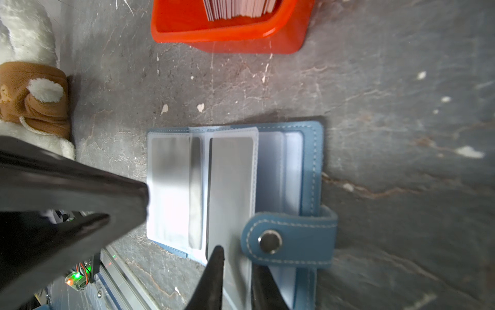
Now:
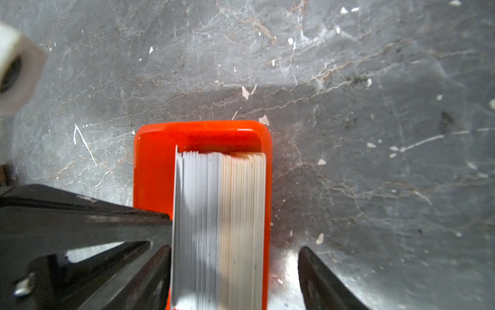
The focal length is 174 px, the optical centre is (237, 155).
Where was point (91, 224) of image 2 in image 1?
moved
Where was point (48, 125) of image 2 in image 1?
[96, 9]
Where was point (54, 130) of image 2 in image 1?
[100, 10]
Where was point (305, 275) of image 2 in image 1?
on the gripper
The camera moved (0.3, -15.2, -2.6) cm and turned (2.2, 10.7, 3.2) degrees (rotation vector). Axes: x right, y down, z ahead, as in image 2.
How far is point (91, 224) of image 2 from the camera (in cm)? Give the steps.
Same point in image 1: it moved, so can't triangulate
Depth ~ 8.2 cm
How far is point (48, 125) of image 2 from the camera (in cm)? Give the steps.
Same point in image 1: (96, 9)
Lens distortion: small, but non-square pixels can throw off triangulation
Depth ~ 26.3 cm
